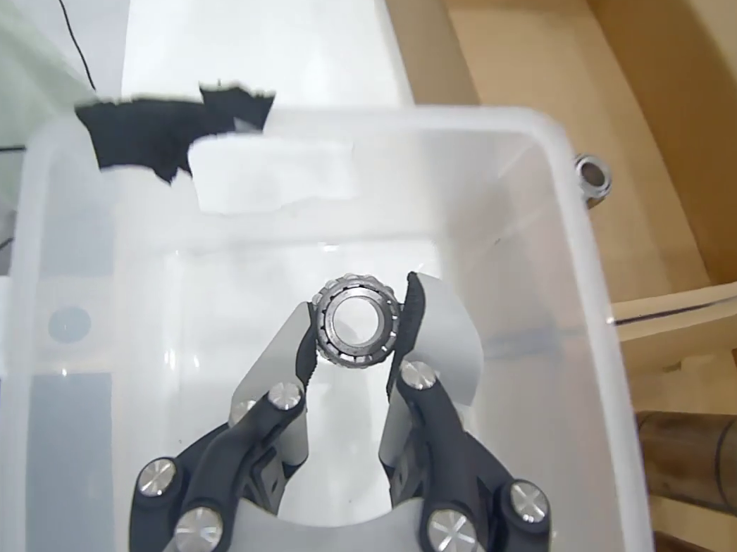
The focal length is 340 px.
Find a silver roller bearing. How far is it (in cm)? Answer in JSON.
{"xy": [371, 292], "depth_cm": 12.7}
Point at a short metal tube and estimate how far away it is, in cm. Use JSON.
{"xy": [691, 447], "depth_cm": 15.7}
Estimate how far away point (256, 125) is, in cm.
11.9
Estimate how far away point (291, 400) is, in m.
0.085
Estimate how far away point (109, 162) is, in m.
0.128
